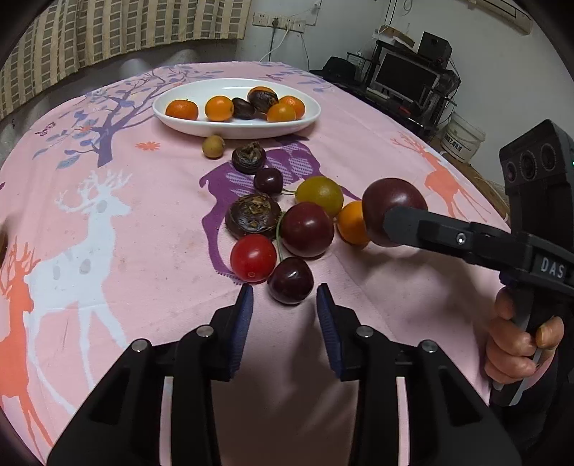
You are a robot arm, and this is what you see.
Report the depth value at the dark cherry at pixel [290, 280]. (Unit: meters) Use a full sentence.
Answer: Relative to the camera, the dark cherry at pixel [290, 280] sits at a depth of 0.120 meters.
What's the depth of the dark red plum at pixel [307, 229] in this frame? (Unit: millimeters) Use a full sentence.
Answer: Along the camera's viewing axis, the dark red plum at pixel [307, 229] is 140 millimeters out.
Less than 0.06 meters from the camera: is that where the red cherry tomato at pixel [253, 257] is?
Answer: no
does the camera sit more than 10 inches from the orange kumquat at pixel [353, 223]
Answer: no
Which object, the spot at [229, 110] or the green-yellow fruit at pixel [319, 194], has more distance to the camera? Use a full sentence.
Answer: When the spot at [229, 110] and the green-yellow fruit at pixel [319, 194] are compared by camera distance, the farther is the spot at [229, 110].
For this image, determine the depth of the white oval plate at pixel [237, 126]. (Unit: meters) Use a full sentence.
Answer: Relative to the camera, the white oval plate at pixel [237, 126] sits at a depth of 0.205 meters.
